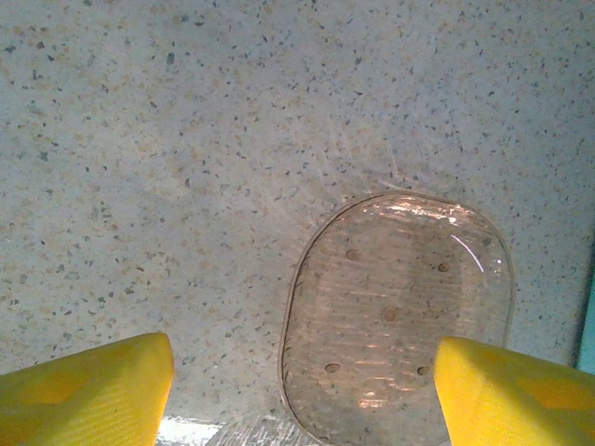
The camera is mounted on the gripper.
- Based on this photo, what's the distance between the spot at [291, 269] and the spot at [555, 43]?
(A) 22.5 centimetres
(B) 15.2 centimetres
- (A)
- Does the spot at [167, 272] fall at a range of less than 40 centimetres from the camera?
(A) Yes
(B) No
- (A)
- distance camera the spot at [183, 174]
(A) 17.1 centimetres
(B) 10.2 centimetres
(C) 6.1 centimetres
(D) 3.6 centimetres
- (A)
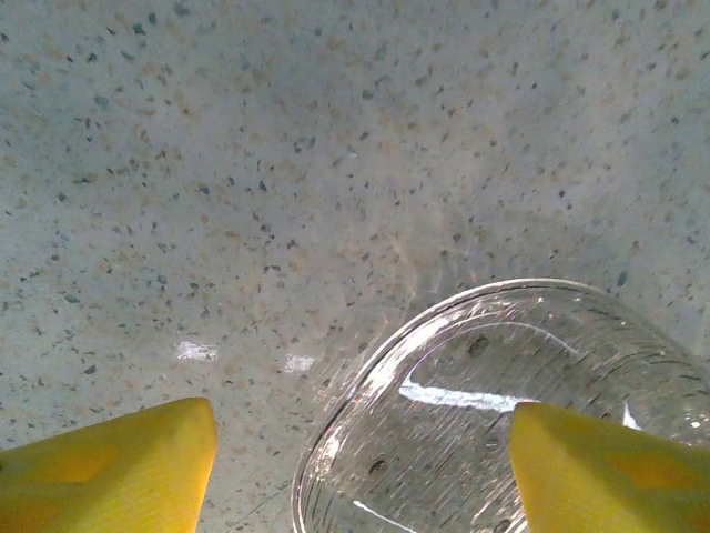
- Based on this photo, what's the distance between the spot at [256, 283] and the spot at [283, 203]?
(A) 2.7 centimetres
(B) 1.7 centimetres
(C) 1.1 centimetres
(D) 0.7 centimetres
- (A)
- Does the spot at [351, 439] fall at a range of less than 30 centimetres from the camera?
(A) No
(B) Yes
- (B)
- distance camera the spot at [256, 283]
(A) 19.5 centimetres
(B) 13.8 centimetres
(C) 38.7 centimetres
(D) 27.5 centimetres
- (B)
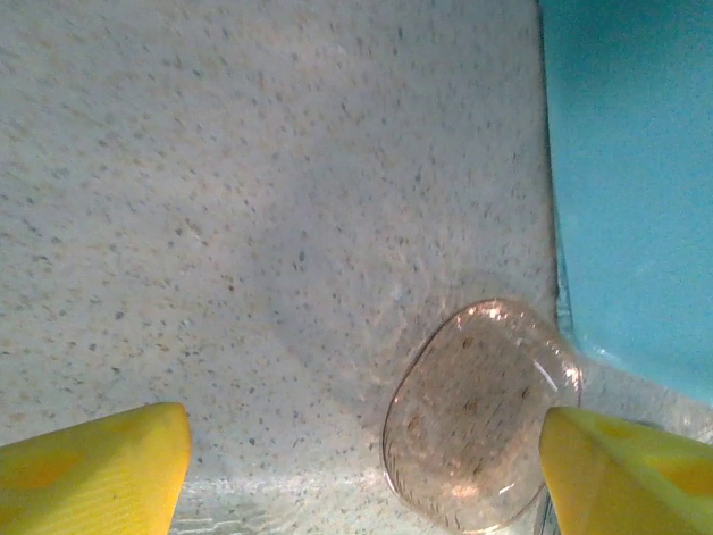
- Based on this photo, what's the distance between the spot at [380, 164] and the spot at [335, 340]?
(A) 37.3 centimetres
(B) 10.5 centimetres
(C) 19.8 centimetres
(D) 70.3 centimetres
- (B)
- Does the spot at [581, 255] fall at a range of less than 47 centimetres from the camera?
(A) No
(B) Yes
- (B)
- distance camera the spot at [335, 340]
(A) 25.5 centimetres
(B) 14.6 centimetres
(C) 44.5 centimetres
- (A)
